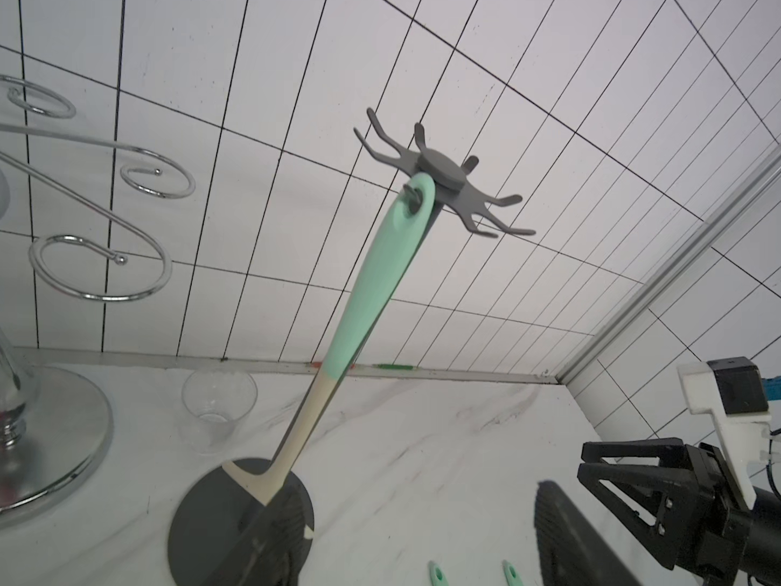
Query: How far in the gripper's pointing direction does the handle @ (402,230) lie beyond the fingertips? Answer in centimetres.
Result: 9.6 cm.
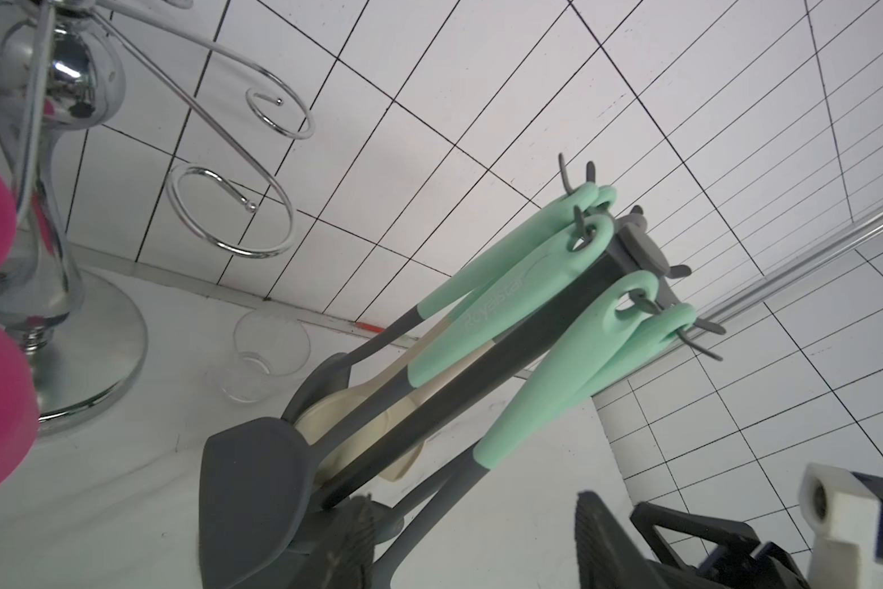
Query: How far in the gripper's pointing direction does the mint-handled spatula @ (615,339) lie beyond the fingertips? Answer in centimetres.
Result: 6.3 cm.
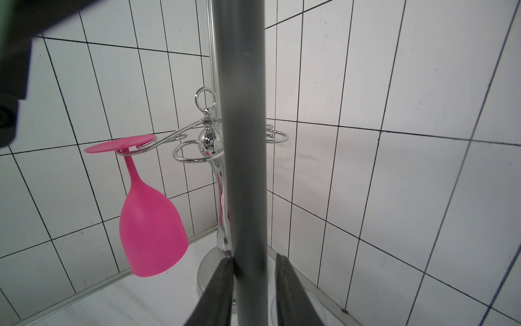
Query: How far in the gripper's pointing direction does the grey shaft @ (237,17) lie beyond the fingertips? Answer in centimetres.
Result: 1.2 cm.
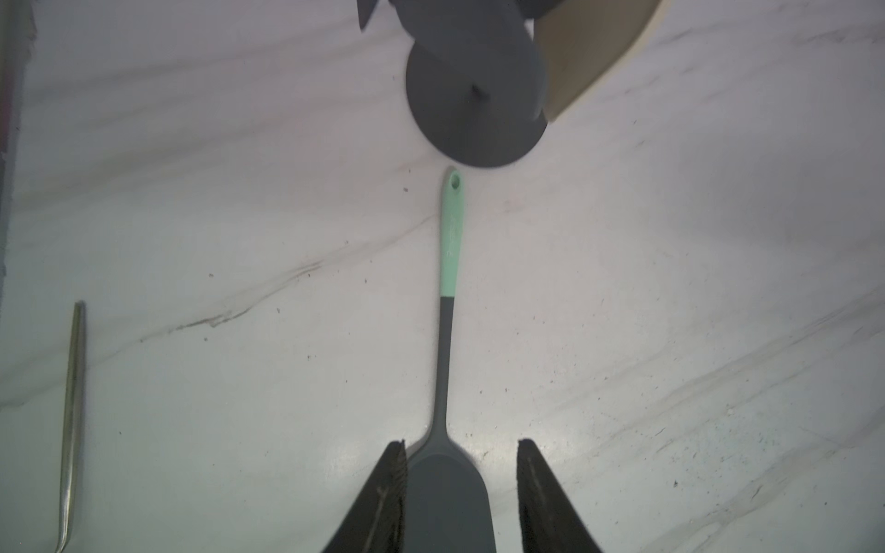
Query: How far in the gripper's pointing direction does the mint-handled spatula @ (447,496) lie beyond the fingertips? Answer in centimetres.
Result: 9.0 cm.
